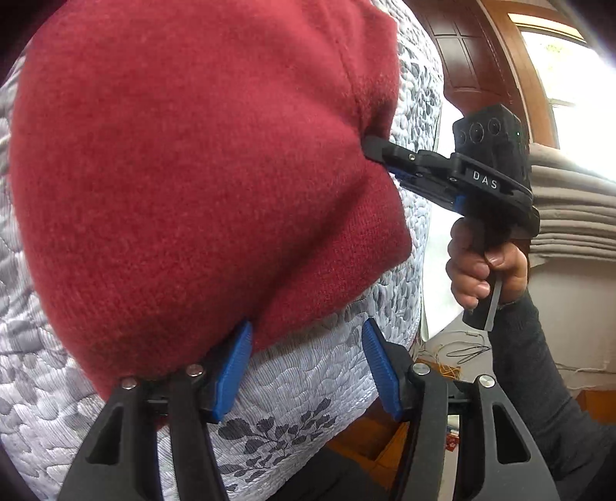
From the camera's viewpoint, the farther of the surface at (371, 384) and the fuzzy red knit garment at (192, 173) is the surface at (371, 384).
The scene depth at the surface at (349, 360) is 244 millimeters.
From the lens, the surface at (223, 365) is about 81 millimeters away.
The Euclidean distance from the fuzzy red knit garment at (192, 173) to the surface at (349, 360) measures 241 millimeters.
Relative to the camera, the surface at (442, 291) is deeper than the surface at (409, 342) by 154 millimeters.
